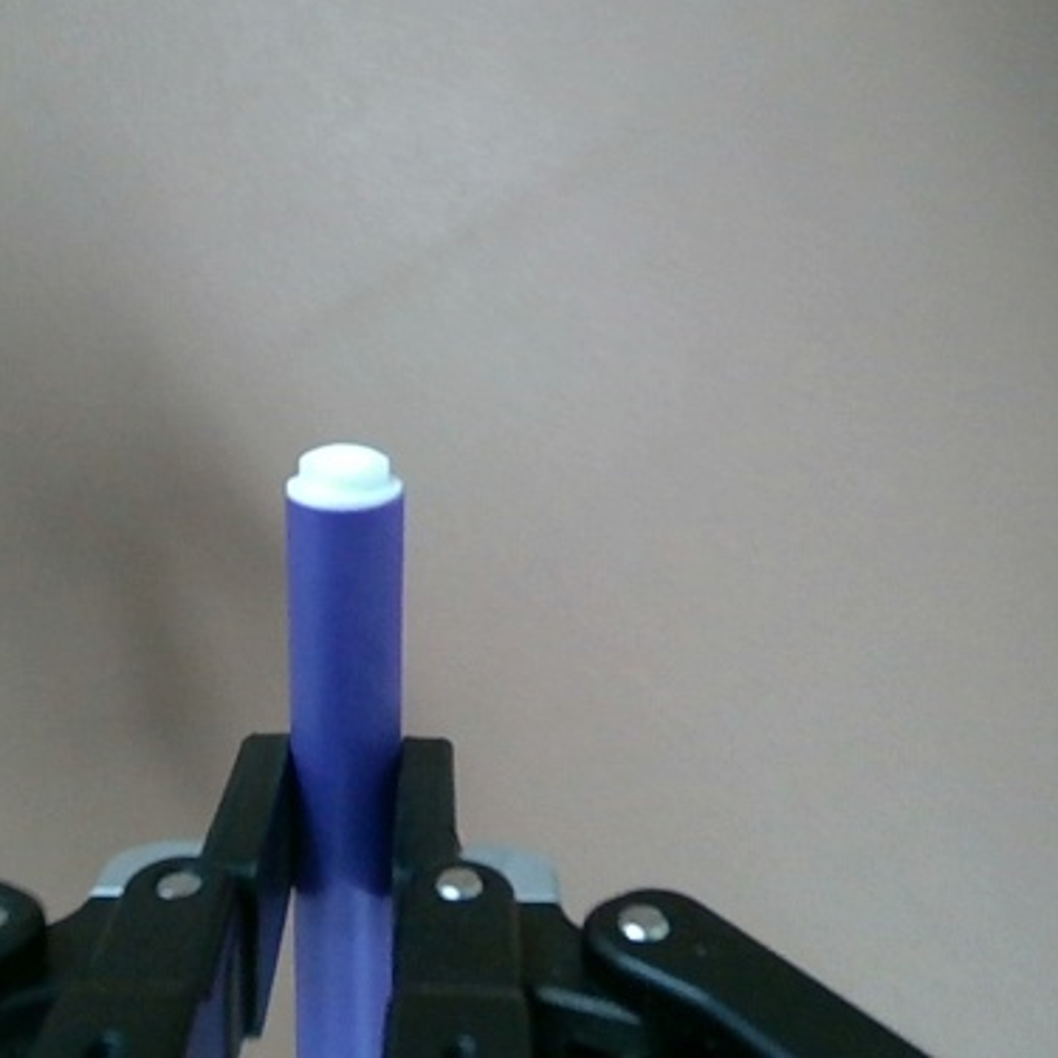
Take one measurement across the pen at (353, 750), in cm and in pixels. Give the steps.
Actual span ≈ 1.5 cm
Endpoints: (289, 750), (399, 750)
Span in the image = 399 − 289 = 110 px
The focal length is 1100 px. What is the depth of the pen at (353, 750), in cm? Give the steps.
Depth = focal length × actual span ÷ span in the image = 1100 × 1.5 ÷ 110 = 15.0 cm
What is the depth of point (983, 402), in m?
0.37
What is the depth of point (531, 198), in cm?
35.2
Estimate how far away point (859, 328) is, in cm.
36.7
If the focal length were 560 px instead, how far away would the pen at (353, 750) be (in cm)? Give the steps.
Depth = focal length × actual span ÷ span in the image = 560 × 1.5 ÷ 110 = 7.6 cm
